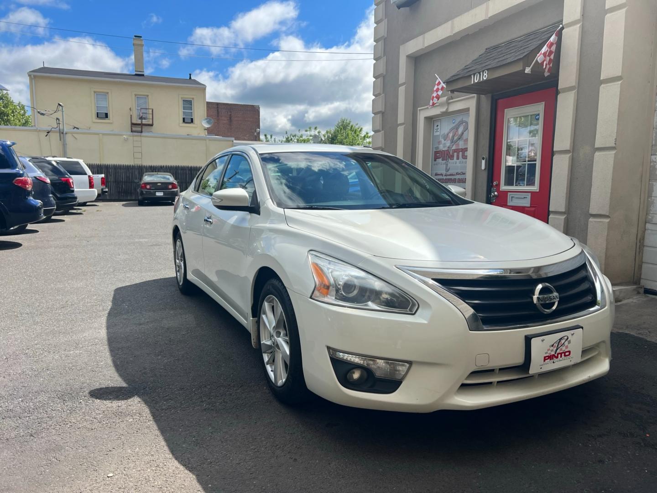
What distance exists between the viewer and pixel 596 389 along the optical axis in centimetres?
328

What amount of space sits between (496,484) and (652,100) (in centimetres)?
494

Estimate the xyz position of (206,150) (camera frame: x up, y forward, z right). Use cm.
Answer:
(568, 3061, -721)

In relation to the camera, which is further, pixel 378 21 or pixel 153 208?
pixel 153 208

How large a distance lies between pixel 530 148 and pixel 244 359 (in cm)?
492

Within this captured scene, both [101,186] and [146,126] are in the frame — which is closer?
[101,186]

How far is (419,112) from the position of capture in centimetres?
915

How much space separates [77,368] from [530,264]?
10.1 ft

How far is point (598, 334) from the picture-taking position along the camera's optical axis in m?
2.72

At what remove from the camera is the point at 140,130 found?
3428 cm

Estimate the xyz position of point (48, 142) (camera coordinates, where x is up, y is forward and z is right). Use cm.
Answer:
(571, 2836, -1535)

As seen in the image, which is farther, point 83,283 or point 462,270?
point 83,283

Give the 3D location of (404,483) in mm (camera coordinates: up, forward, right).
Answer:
(-1058, 2312, 341)

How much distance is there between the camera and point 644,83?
17.8 feet

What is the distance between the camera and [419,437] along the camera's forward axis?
2.71 metres

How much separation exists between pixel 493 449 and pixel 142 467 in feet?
5.61

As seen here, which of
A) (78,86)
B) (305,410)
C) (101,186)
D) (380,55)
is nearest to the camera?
(305,410)

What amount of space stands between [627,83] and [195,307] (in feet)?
16.4

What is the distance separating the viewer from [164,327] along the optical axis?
4.59 m

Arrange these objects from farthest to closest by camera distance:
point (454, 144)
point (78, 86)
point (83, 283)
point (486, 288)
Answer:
point (78, 86)
point (454, 144)
point (83, 283)
point (486, 288)

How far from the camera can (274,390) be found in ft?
10.1

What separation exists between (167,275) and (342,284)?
4.87 m

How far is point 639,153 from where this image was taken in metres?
5.53
